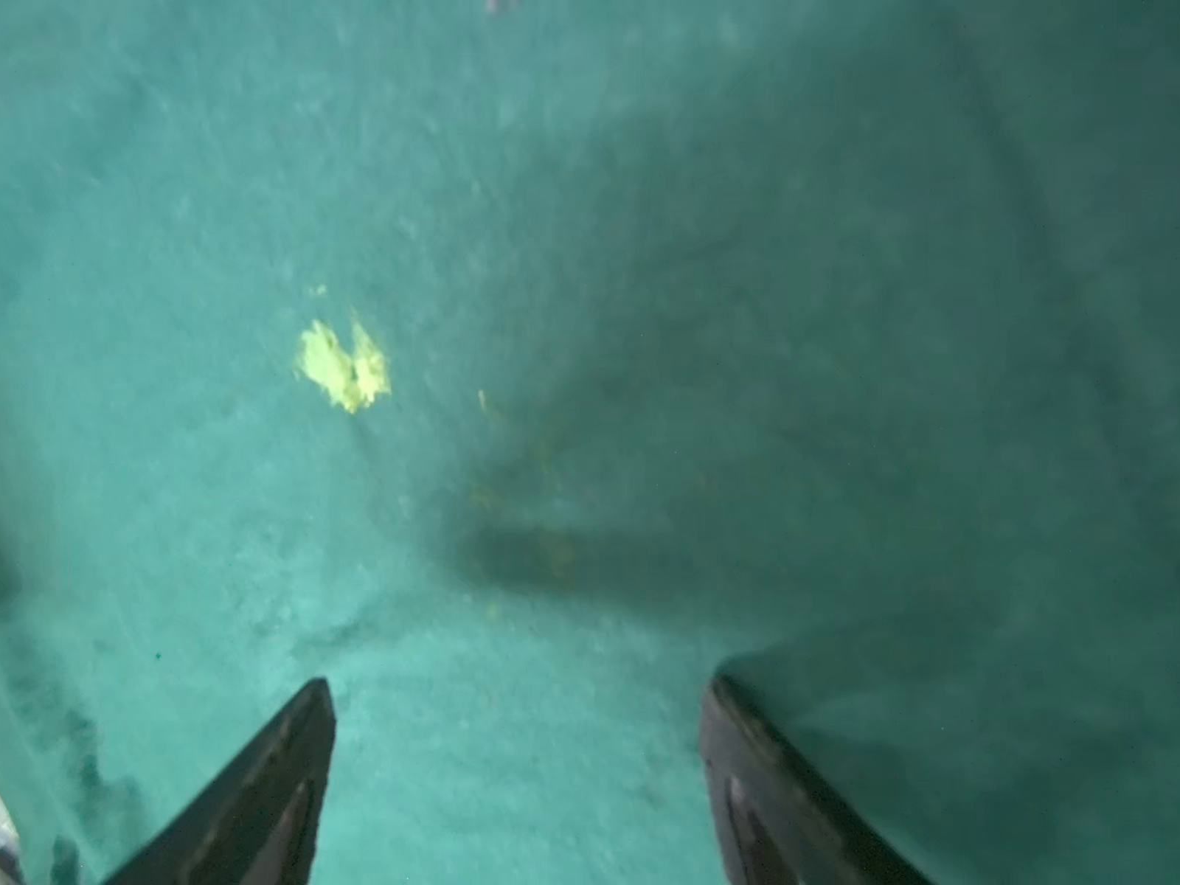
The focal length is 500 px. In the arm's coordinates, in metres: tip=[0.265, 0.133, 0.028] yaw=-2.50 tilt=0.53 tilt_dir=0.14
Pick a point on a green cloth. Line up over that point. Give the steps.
Green cloth: pixel (786, 281)
Going straight down, the gripper lands at: (554, 662)
Error right in the image ≈ 0.038 m
Error up in the image ≈ 0.074 m
Image right, in the arm's axes = (cos(yaw), sin(yaw)) = (cos(-2.50), sin(-2.50)) = (-0.801, -0.598)
Image up, in the arm's axes = (-sin(yaw), cos(yaw)) = (0.598, -0.801)
Move = error right × image right + error up × image up = 0.038 × (-0.801, -0.598) + 0.074 × (0.598, -0.801) = (0.014, -0.082) m
Goal = tip + move = (0.265, 0.133) + (0.014, -0.082) = (0.279, 0.051) m
Distance to move = √(0.014² + (-0.082)²) = 0.083 m
Lined up before moving (within 0.02 m)? 0.083 ≥ 0.02, so no
